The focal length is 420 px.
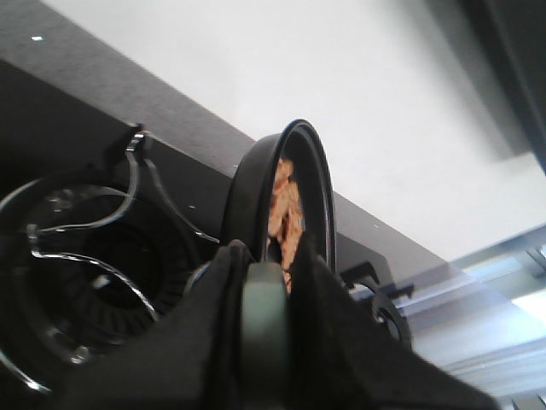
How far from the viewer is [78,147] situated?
14.53 inches

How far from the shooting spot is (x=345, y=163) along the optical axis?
2.332 ft

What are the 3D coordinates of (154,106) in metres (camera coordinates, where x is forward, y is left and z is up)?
(0.479, 0.136, 0.091)

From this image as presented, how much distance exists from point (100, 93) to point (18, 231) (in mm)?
193

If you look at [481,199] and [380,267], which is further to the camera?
[481,199]

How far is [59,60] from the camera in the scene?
399 millimetres

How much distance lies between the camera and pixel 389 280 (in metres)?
0.77

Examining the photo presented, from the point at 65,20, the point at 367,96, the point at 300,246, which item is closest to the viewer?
the point at 300,246

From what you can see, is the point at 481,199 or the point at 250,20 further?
the point at 481,199

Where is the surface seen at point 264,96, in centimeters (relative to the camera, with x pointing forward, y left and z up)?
(55.5, 1.2, 11.8)

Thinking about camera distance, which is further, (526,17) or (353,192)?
(353,192)

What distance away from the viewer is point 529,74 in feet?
1.77

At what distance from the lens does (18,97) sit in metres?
0.34

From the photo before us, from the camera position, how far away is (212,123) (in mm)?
557

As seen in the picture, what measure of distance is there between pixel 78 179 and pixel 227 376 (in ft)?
0.95

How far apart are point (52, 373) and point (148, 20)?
0.34 metres

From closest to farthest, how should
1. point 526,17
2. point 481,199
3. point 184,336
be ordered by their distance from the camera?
point 184,336 < point 526,17 < point 481,199

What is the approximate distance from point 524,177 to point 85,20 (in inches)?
31.74

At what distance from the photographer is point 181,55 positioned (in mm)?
485

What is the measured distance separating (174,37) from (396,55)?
0.27 meters

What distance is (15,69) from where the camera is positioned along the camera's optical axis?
1.162ft

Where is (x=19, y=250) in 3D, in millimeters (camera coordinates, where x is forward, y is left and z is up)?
(264, 159, -40)
